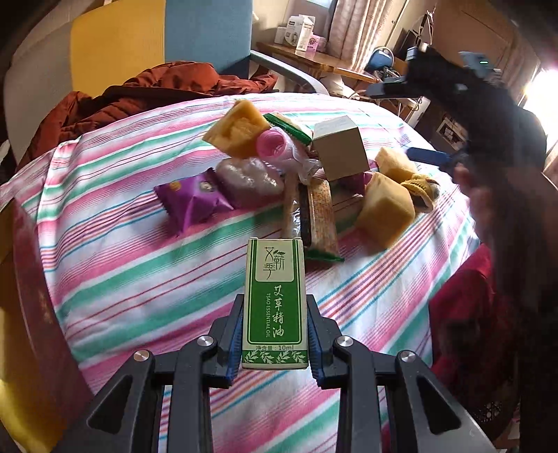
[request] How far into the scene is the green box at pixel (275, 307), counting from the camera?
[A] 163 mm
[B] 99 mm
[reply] B
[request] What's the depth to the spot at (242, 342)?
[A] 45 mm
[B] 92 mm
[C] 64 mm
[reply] B
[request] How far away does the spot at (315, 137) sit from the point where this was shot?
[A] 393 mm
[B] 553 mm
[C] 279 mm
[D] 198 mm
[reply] D
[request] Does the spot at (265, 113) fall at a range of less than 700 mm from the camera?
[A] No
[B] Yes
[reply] B
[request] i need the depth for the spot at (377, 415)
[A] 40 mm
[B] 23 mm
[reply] A
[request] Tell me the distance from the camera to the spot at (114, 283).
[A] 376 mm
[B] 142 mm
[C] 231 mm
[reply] B
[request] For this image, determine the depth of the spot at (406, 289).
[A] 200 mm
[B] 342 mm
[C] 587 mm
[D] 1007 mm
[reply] A
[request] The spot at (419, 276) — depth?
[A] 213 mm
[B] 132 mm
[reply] A
